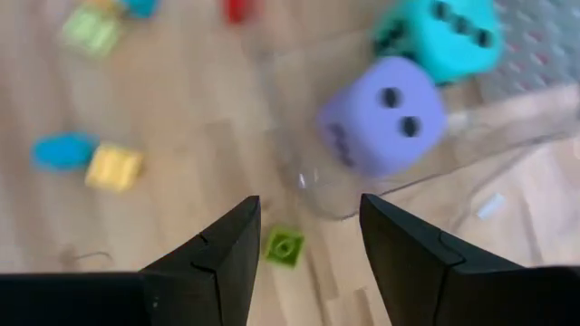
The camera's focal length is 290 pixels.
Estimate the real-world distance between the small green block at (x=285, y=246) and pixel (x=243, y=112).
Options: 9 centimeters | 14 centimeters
14 centimeters
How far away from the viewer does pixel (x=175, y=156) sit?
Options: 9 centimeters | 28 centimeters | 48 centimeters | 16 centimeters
28 centimeters
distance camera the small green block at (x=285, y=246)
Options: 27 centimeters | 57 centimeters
27 centimeters
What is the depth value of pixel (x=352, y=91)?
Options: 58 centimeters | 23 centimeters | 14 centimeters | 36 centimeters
23 centimeters
